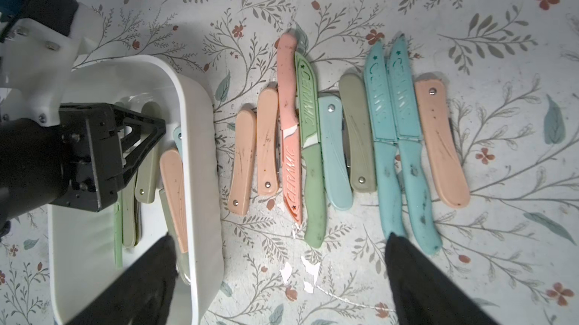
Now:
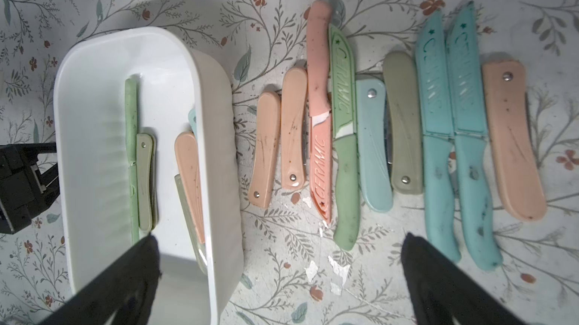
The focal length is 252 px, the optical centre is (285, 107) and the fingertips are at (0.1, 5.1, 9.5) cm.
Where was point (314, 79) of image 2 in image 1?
[284, 98]
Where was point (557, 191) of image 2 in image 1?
[478, 182]
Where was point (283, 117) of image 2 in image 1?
[258, 131]
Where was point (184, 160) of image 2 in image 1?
[168, 175]
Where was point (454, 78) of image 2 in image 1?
[394, 94]
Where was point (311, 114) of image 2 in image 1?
[282, 128]
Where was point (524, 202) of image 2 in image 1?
[453, 193]
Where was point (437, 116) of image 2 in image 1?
[383, 124]
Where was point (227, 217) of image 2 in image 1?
[208, 225]
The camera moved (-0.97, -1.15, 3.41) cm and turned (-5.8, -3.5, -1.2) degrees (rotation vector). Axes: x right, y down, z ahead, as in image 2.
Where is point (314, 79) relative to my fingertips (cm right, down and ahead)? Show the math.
Same point in image 1: (284, 98)
Lens distortion: small
With the camera's turn undone = (284, 98) rotated by (5.8, 3.5, 1.2) degrees = (300, 72)
Parallax in x = 300 - 314 = -14 px
Pixels from centre = 300 - 285 = 15 px
Depth = (focal length * move right - pixels from centre * move ahead) / parallax = (252 * (-0.97) - 15 * 3.41) / (-14) = (-244.44 - 51.15) / (-14) = -295.59 / (-14) = 21.1 cm
Right of the camera ~ 2.5 cm
Down from the camera ~ -2.2 cm
Offset = (right, down, depth) - fingertips = (2.5, -2.2, 21.1) - (0.1, 5.1, 9.5) = (2.4, -7.3, 11.6) cm
Would closing now pinch that exact spot? no
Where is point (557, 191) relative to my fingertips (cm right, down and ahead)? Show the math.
Same point in image 1: (478, 182)
Lens distortion: small
With the camera's turn undone = (478, 182) rotated by (5.8, 3.5, 1.2) degrees = (497, 162)
Parallax in x = 497 - 557 = -60 px
Pixels from centre = 497 - 285 = 212 px
Depth = (focal length * move right - pixels from centre * move ahead) / parallax = (252 * (-0.97) - 212 * 3.41) / (-60) = (-244.44 - 722.92) / (-60) = -967.36 / (-60) = 16.1 cm
Right of the camera ~ 17.5 cm
Down from the camera ~ 5.0 cm
Offset = (right, down, depth) - fingertips = (17.5, 5.0, 16.1) - (0.1, 5.1, 9.5) = (17.4, -0.1, 6.6) cm
Would closing now pinch that exact spot? no
